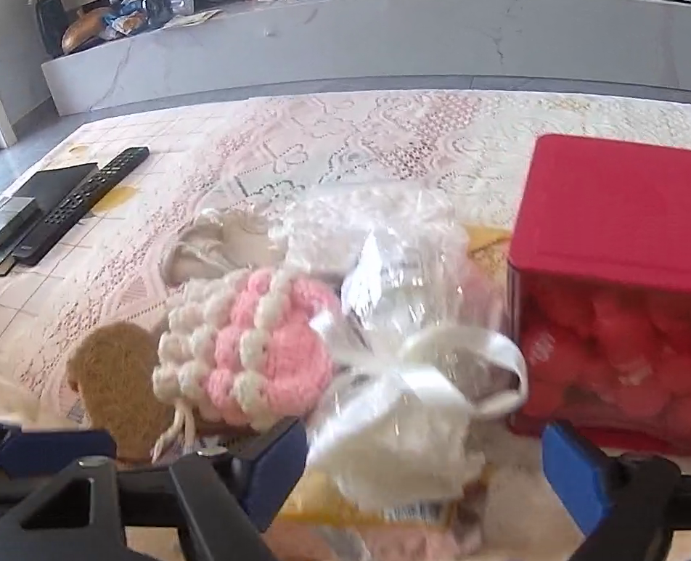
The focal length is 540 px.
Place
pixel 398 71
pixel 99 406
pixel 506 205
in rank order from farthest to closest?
pixel 398 71 → pixel 506 205 → pixel 99 406

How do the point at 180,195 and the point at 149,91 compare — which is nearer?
the point at 180,195

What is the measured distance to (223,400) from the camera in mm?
234

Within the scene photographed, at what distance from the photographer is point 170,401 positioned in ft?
0.81

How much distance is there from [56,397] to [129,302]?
103 mm

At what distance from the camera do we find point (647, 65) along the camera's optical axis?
1448 millimetres

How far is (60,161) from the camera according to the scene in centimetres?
73.0

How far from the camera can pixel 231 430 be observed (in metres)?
0.25

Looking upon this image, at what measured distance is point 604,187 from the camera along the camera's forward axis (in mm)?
229

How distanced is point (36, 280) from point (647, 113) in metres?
0.67

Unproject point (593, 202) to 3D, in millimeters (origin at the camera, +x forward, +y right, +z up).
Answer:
(222, 108, 36)

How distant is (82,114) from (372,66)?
5.050ft

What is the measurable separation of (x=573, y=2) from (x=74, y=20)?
2299mm

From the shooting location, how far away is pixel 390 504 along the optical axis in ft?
0.61

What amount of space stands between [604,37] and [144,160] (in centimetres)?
144.9

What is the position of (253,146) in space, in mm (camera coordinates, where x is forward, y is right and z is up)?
(598, -106, 149)

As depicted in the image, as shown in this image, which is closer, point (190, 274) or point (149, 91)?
point (190, 274)

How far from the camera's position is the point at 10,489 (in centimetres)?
12.1

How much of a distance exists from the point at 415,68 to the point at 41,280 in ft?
5.05

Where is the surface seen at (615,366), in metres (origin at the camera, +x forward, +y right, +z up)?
(0.222, 0.120, -0.038)

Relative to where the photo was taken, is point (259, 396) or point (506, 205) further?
point (506, 205)

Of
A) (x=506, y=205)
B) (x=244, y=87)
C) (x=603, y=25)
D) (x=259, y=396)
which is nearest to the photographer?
(x=259, y=396)

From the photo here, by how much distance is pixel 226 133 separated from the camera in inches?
25.12
